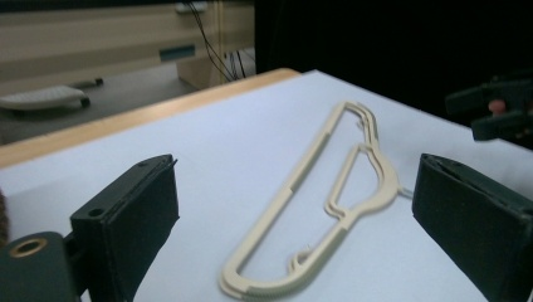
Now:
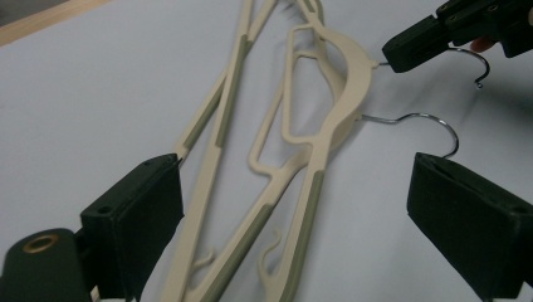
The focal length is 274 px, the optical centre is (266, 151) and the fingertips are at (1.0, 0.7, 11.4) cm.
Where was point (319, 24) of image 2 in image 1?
[374, 139]
